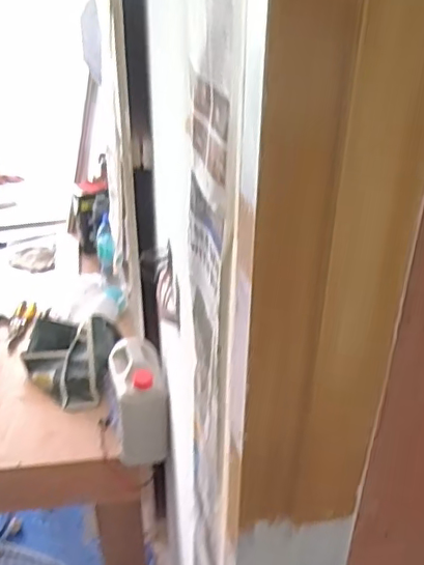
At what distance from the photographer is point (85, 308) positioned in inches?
66.38

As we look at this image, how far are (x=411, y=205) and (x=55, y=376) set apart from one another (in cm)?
128.6

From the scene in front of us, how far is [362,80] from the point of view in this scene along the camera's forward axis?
31.3cm

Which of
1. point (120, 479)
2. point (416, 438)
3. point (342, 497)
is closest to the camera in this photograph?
point (342, 497)

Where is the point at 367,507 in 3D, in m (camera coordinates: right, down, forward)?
(0.201, 0.293, 0.782)

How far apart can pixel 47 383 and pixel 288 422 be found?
117.0 cm

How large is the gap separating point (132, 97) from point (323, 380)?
905mm

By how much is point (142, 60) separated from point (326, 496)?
0.904m

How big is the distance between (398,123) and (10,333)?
157.7 cm

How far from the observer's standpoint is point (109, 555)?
1.479 metres

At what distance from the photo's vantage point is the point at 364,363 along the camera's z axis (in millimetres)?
412

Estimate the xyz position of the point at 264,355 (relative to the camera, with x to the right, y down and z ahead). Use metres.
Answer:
(0.036, 0.050, 0.409)

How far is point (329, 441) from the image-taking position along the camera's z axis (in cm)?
45.4

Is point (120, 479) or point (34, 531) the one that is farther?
point (34, 531)

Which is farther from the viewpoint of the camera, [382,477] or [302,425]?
[382,477]

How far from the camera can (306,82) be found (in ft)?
1.041

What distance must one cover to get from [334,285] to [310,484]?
0.614 feet

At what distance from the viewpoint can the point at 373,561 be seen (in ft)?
2.820

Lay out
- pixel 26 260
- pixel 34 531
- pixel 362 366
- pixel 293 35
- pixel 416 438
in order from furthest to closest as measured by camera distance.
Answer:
pixel 26 260 → pixel 34 531 → pixel 416 438 → pixel 362 366 → pixel 293 35

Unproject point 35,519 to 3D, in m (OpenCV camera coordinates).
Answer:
(-0.554, 0.747, 1.837)

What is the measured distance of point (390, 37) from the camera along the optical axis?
302 millimetres

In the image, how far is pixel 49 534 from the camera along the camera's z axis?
1.817 meters

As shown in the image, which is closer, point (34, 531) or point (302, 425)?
point (302, 425)
